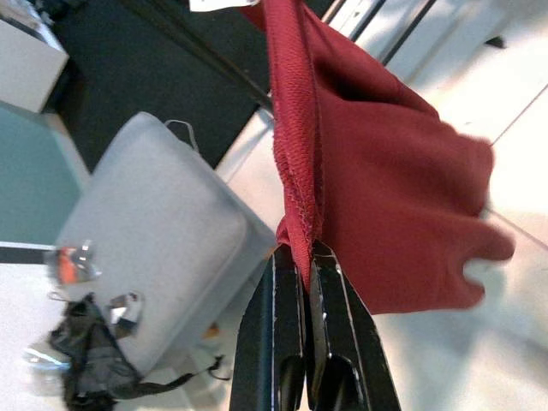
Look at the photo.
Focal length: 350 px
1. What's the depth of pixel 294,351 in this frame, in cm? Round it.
7 cm
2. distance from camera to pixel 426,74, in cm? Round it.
95 cm
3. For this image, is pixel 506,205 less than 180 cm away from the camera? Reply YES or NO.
YES
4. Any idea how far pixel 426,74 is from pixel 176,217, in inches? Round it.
30 in
